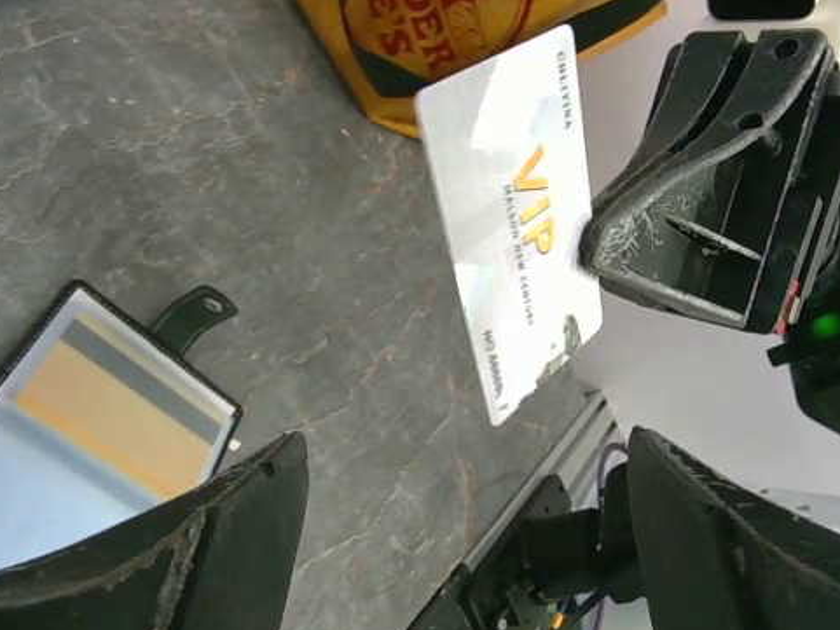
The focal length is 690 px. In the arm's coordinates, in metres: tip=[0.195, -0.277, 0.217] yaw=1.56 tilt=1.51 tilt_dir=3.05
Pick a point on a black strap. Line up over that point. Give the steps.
Black strap: at (606, 20)
Spot straight below the gripper: (14, 608)
Offset right in the picture ≈ 0.158 m
Offset up in the picture ≈ 0.405 m
Picture right, in the arm's axes = (cos(yaw), sin(yaw)) = (cos(1.56), sin(1.56)) = (0.011, 1.000)
Picture up, in the arm's axes = (-sin(yaw), cos(yaw)) = (-1.000, 0.011)
Move = offset right × picture right + offset up × picture up = 0.158 × (0.011, 1.000) + 0.405 × (-1.000, 0.011) = (-0.403, 0.162) m
Goal = tip + move = (0.195, -0.277) + (-0.403, 0.162) = (-0.208, -0.115) m
Distance to move = √((-0.403)² + 0.162²) = 0.434 m
Lined up already (within 0.02 m)? 0.434 ≥ 0.02, so no
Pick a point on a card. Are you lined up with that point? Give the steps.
Card: at (502, 126)
Spot straight below the gripper: (14, 608)
Offset right in the picture ≈ -0.027 m, after correcting for the viewing angle (in raw pixels, the point is right of the landing spot)
Offset up in the picture ≈ 0.060 m
Picture right, in the arm's axes = (cos(yaw), sin(yaw)) = (cos(1.56), sin(1.56)) = (0.011, 1.000)
Picture up, in the arm's axes = (-sin(yaw), cos(yaw)) = (-1.000, 0.011)
Move = offset right × picture right + offset up × picture up = -0.027 × (0.011, 1.000) + 0.060 × (-1.000, 0.011) = (-0.060, -0.026) m
Goal = tip + move = (0.195, -0.277) + (-0.060, -0.026) = (0.135, -0.303) m
Distance to move = √((-0.060)² + (-0.026)²) = 0.065 m
Lined up (within 0.02 m)? 0.065 ≥ 0.02, so no
